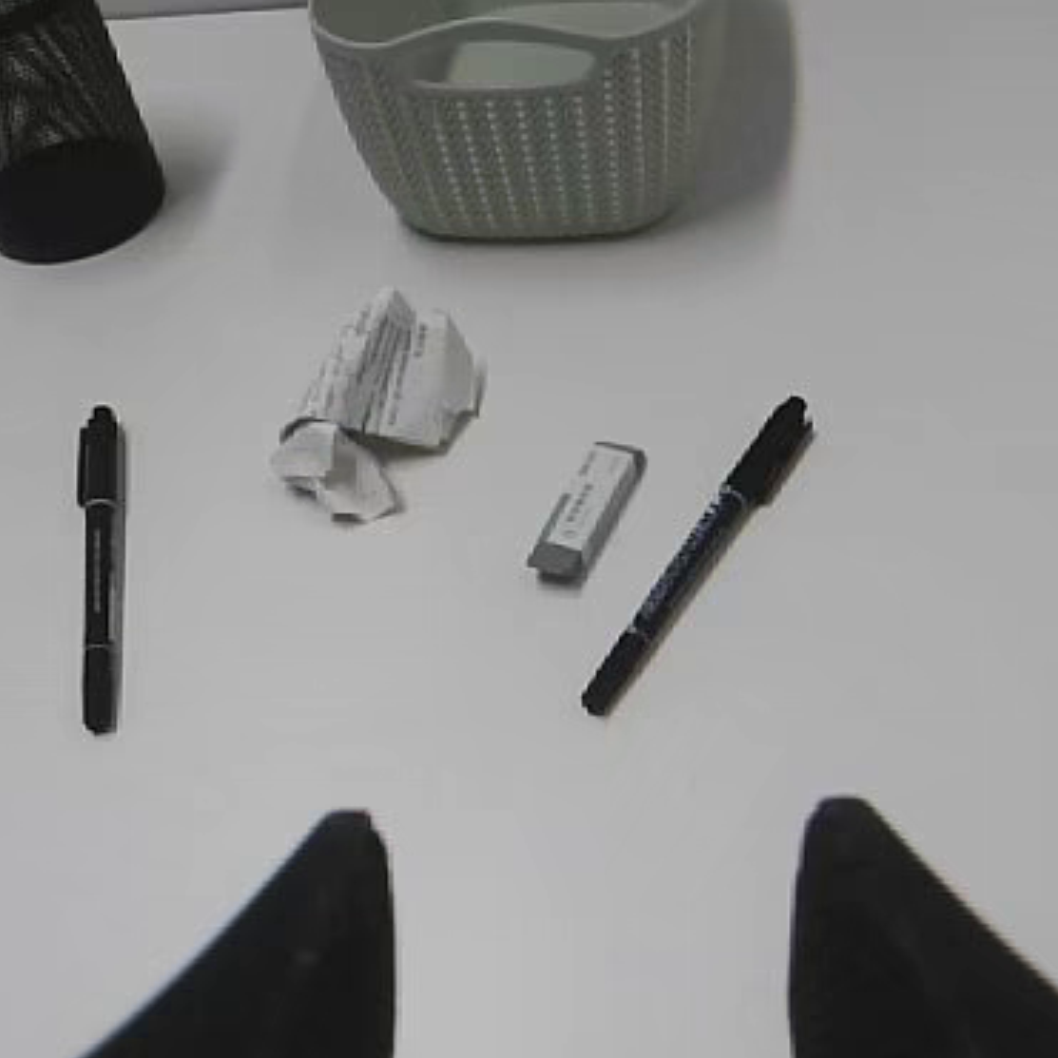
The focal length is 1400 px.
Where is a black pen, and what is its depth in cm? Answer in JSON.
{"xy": [779, 446], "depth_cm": 45.4}
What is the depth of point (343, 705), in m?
0.418
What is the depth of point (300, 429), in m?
0.459
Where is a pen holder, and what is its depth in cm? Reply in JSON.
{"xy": [12, 72], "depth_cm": 51.0}
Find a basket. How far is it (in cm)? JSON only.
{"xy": [511, 115], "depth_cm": 48.8}
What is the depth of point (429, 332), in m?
0.476
